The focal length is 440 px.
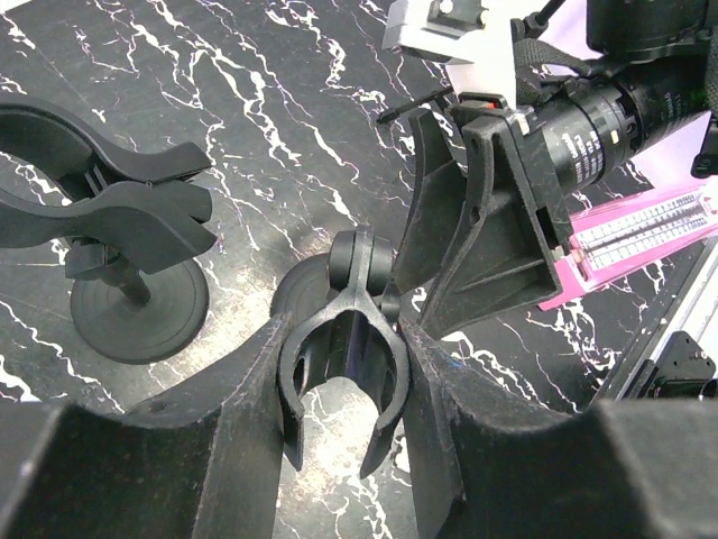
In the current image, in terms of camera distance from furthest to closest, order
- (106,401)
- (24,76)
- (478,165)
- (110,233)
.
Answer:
(24,76), (106,401), (478,165), (110,233)

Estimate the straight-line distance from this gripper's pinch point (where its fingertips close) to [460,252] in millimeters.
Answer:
98

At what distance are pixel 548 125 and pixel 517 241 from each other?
6.1 cm

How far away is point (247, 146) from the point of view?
45.1cm

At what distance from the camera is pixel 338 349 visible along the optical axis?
135mm

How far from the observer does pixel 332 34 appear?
1.700 feet

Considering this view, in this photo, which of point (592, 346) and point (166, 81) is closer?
point (166, 81)

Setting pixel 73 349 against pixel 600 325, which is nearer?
pixel 73 349

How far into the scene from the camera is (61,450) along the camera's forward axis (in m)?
0.032

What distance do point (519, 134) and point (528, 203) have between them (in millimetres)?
33

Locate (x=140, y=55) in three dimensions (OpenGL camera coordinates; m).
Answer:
(-0.213, 0.220, -0.440)

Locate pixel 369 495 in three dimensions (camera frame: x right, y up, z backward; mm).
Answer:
(17, -204, -400)

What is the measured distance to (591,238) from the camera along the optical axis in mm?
440

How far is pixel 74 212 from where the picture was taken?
0.151 metres

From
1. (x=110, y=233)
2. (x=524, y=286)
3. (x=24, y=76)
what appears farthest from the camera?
(x=24, y=76)

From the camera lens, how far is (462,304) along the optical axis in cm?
24.2

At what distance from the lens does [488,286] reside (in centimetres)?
23.9

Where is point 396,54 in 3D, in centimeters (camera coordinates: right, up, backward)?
(5.6, 26.9, -53.8)

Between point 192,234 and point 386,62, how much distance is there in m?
0.433

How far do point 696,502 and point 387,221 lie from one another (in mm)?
453

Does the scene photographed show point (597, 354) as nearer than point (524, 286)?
No

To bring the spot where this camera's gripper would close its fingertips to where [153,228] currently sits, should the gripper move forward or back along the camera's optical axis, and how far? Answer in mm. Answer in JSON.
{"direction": "forward", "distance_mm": 30}

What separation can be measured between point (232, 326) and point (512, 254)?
0.265 meters

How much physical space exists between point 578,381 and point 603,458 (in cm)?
53.8

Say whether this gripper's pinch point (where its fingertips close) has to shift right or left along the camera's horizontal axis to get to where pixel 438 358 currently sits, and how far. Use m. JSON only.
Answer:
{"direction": "right", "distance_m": 0.022}

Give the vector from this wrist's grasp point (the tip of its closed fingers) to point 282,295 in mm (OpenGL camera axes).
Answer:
(-64, -4, -274)

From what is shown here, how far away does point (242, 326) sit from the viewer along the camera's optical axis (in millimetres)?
406
